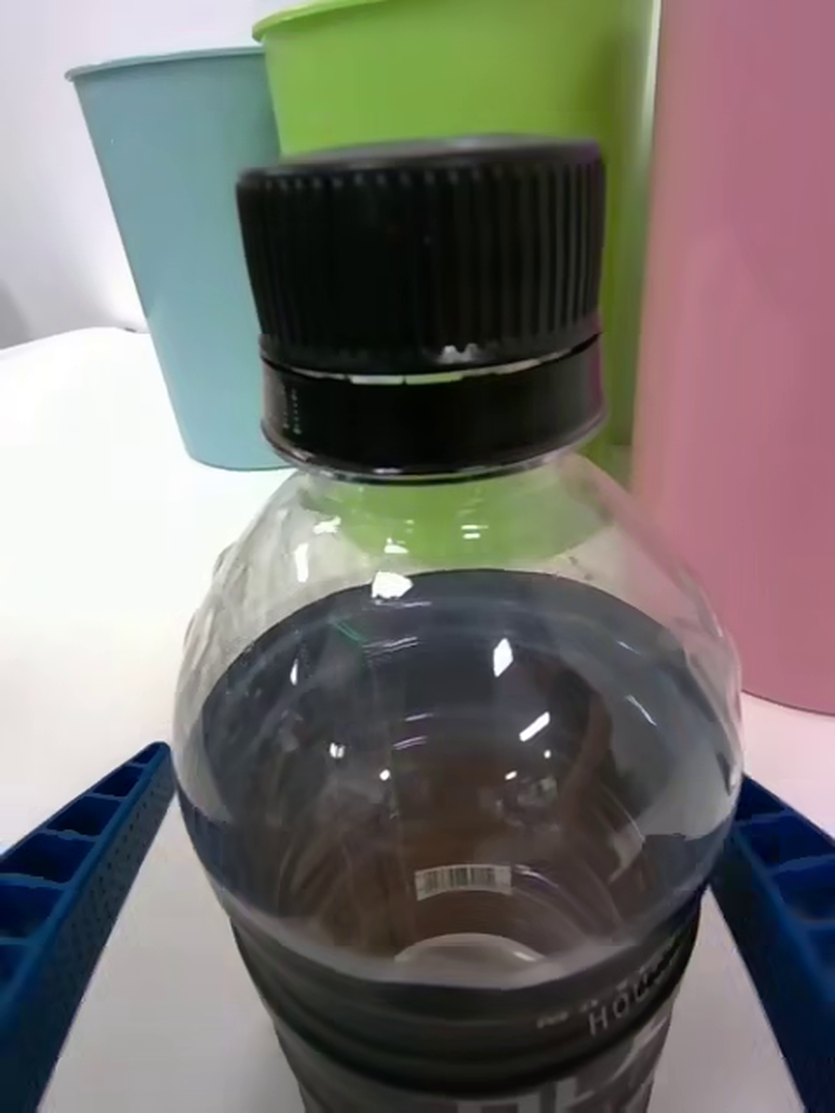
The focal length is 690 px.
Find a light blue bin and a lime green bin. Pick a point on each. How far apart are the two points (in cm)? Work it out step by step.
Light blue bin: pixel (173, 152), depth ~ 34.6 cm
Lime green bin: pixel (329, 72), depth ~ 24.1 cm
Difference in the image plane ~ 9.9 cm
Depth difference = 34.6 - 24.1 = 10.5 cm
Straight-line distance = sqrt(difference in the image plane**2 + depth difference**2) = sqrt(9.9**2 + 10.5**2) = 14.4 cm
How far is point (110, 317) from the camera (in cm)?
80.1
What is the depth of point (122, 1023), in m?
0.172
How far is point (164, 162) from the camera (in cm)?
35.1
